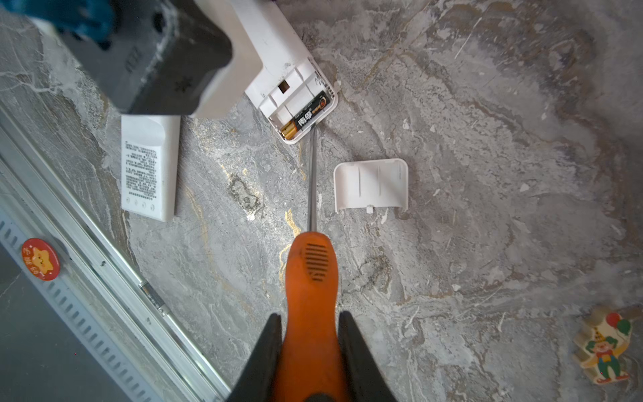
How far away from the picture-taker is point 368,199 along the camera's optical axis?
18.1 centimetres

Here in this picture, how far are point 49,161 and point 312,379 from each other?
0.337m

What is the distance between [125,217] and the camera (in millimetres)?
234

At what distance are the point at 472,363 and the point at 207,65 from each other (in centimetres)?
27.6

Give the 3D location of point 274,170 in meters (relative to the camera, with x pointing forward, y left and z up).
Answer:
(0.195, 0.028, 0.023)

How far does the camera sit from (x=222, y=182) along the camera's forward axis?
20.6 centimetres

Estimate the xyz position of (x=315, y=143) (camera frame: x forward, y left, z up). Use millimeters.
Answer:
(183, -7, 41)

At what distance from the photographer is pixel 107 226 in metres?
0.241

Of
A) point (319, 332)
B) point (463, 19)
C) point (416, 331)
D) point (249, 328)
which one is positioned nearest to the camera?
point (319, 332)

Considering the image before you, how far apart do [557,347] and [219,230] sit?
0.298 metres

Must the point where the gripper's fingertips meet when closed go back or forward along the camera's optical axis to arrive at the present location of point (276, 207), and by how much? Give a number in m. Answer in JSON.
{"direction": "forward", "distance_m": 0.107}

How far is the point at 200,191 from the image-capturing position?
0.697 ft

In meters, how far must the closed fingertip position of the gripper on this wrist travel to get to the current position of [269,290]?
0.134

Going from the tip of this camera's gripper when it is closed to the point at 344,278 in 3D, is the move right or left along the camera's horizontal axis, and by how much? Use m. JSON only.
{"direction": "right", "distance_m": 0.035}

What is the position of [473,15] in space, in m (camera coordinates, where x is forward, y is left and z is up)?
(0.150, -0.112, 0.114)

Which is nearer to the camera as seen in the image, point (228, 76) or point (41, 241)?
point (228, 76)

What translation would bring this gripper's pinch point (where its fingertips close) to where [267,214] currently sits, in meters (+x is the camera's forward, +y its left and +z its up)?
(0.110, 0.035, 0.036)

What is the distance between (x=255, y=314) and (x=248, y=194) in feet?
0.378

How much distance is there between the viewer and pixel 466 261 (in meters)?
0.180

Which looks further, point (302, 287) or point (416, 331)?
point (416, 331)

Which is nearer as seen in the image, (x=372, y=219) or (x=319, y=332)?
(x=319, y=332)

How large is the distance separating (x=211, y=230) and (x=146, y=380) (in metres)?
0.211

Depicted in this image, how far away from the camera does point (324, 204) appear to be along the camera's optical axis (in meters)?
0.193

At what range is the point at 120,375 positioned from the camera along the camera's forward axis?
0.913ft

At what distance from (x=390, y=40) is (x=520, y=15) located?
0.263ft

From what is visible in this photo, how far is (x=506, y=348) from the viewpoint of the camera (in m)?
0.187

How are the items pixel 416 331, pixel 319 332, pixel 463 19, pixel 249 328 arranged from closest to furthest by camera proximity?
pixel 319 332 < pixel 463 19 < pixel 416 331 < pixel 249 328
